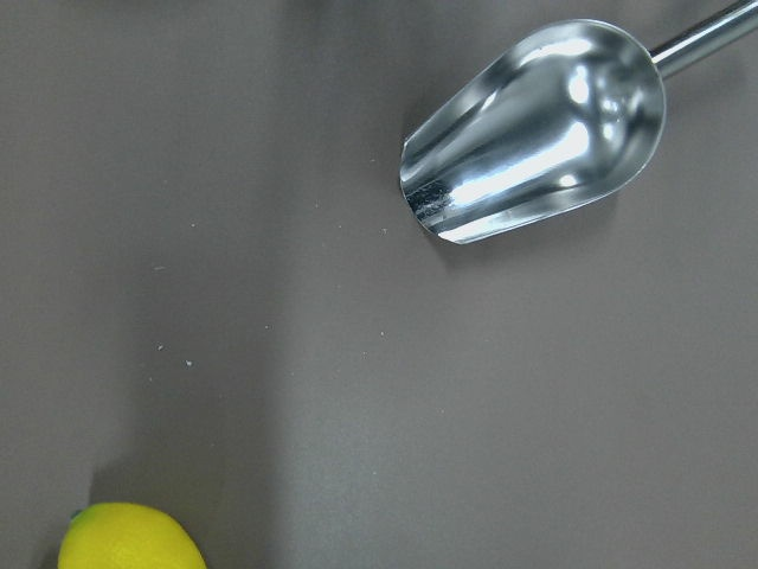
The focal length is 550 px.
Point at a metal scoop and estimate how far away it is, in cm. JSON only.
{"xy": [539, 130], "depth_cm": 31.1}
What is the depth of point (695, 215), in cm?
34.4
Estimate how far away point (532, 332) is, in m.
0.342
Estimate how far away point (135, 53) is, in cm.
32.4
